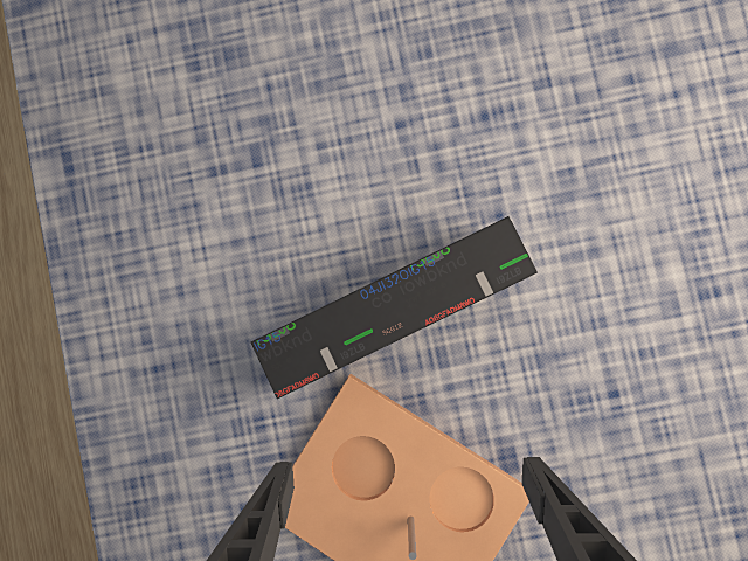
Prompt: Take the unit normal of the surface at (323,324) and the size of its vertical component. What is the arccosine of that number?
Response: 0°.

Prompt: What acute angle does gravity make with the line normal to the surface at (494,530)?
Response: 0°.

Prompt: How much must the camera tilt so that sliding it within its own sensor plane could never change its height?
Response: 4°.

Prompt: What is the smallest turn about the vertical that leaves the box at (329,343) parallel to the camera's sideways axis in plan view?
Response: 26°.

